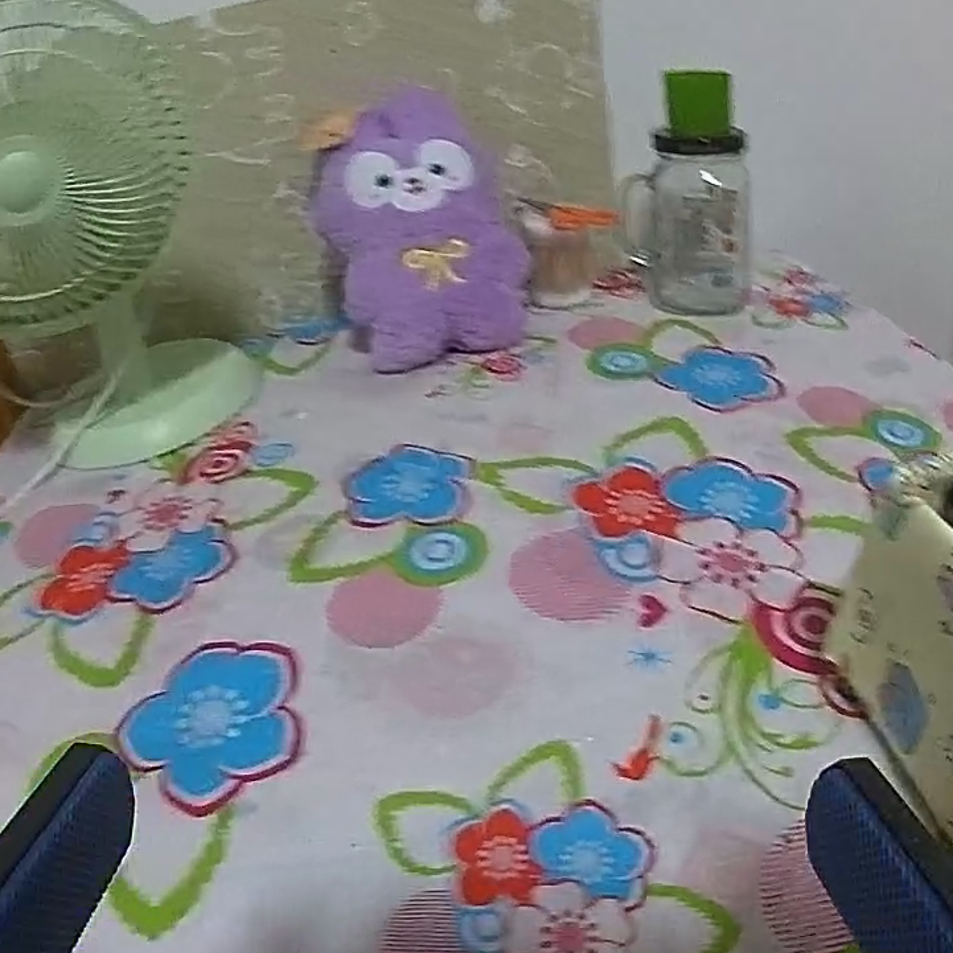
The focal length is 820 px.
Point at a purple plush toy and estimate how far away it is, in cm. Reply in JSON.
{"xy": [407, 194], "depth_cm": 55.0}
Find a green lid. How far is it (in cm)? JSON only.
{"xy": [702, 105], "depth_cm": 51.6}
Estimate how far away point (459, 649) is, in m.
0.348
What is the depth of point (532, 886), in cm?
25.1
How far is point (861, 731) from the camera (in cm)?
27.9
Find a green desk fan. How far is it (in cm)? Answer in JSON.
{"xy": [19, 147], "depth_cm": 36.1}
